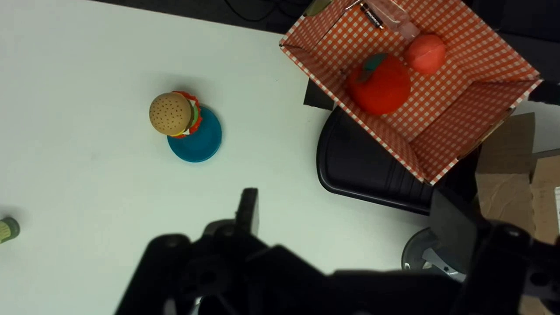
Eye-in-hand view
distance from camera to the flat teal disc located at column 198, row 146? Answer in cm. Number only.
57.3

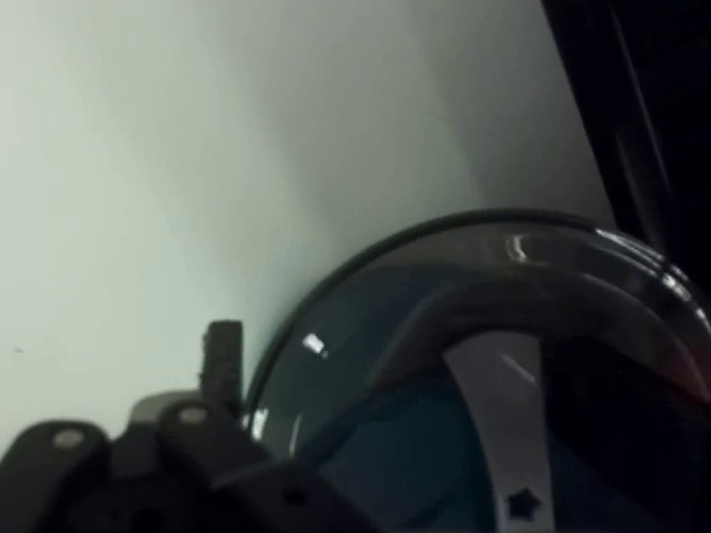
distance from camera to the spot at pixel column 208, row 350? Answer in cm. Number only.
14.2

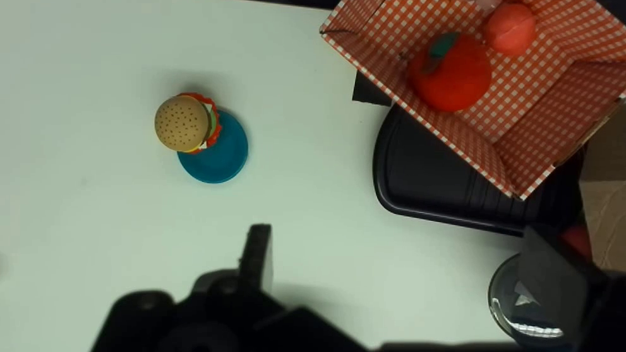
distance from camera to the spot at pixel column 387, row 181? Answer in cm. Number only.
60.6

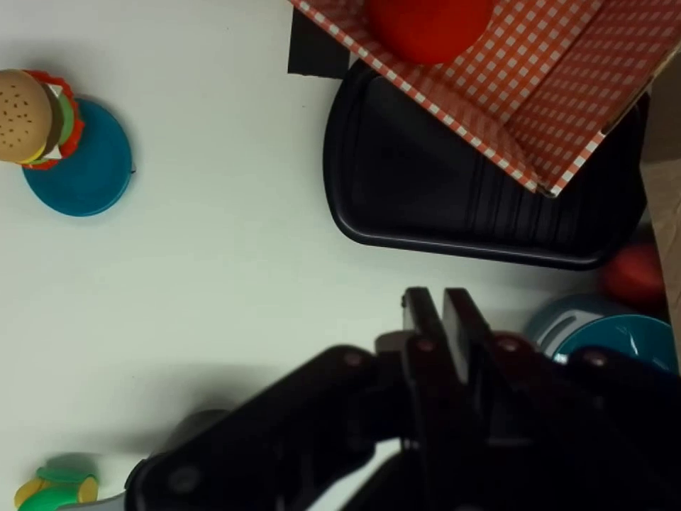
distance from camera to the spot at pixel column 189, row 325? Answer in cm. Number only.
49.2

